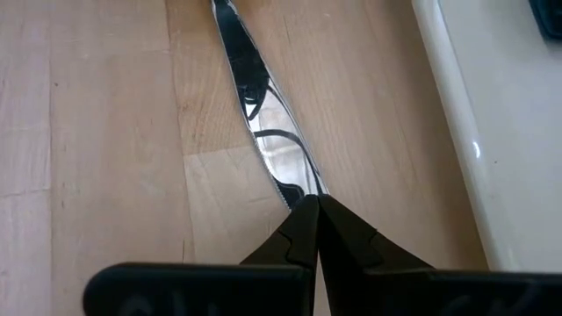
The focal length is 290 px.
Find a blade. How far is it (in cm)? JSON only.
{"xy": [282, 146], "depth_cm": 9.1}
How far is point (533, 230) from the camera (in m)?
0.103
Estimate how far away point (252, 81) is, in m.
0.097
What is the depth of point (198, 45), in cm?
9.7
